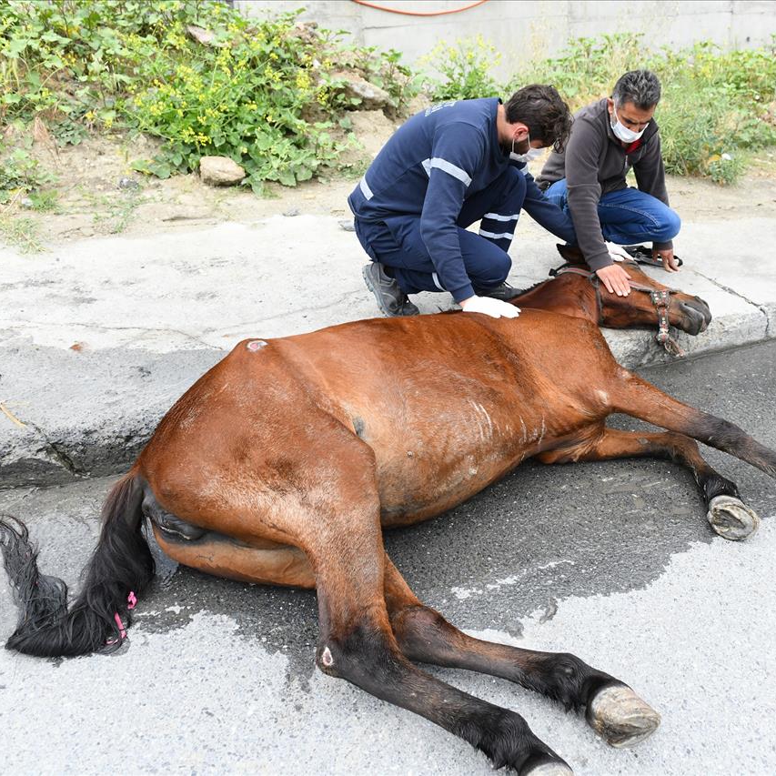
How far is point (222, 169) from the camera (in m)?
5.406
